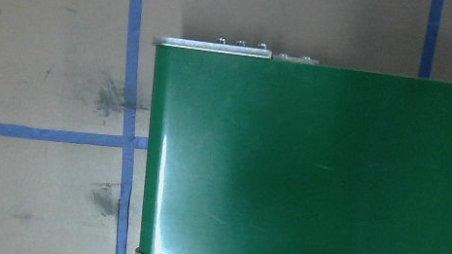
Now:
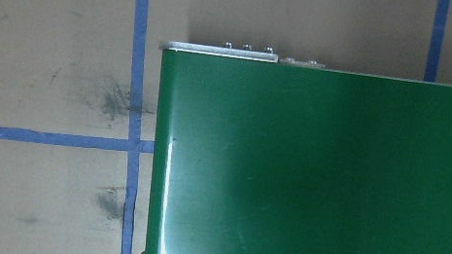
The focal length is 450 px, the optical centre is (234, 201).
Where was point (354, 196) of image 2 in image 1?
[347, 192]
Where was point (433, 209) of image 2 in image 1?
[426, 205]
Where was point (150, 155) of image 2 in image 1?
[144, 151]
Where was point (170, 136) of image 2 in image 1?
[164, 133]
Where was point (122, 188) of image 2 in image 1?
[117, 184]
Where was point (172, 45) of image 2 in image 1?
[165, 40]
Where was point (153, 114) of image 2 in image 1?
[147, 110]
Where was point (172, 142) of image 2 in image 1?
[166, 138]
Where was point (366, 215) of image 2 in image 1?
[360, 211]
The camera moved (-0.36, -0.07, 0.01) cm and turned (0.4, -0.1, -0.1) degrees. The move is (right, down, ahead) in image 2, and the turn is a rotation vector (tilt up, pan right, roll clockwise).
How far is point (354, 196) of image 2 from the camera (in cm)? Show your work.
Same point in image 1: (347, 192)
Lens distortion: small
Corrected for the turn = (347, 192) rotated by (-0.4, 0.1, 0.1) degrees = (348, 195)
Disparity in x = 348 − 354 = -6 px, too small to triangulate
Depth ≈ 32.4 cm
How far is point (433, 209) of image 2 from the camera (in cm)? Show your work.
Same point in image 1: (426, 205)
Lens distortion: small
Corrected for the turn = (426, 205) rotated by (-0.4, 0.1, 0.1) degrees = (427, 208)
Disparity in x = 427 − 433 = -6 px, too small to triangulate
Depth ≈ 32.5 cm
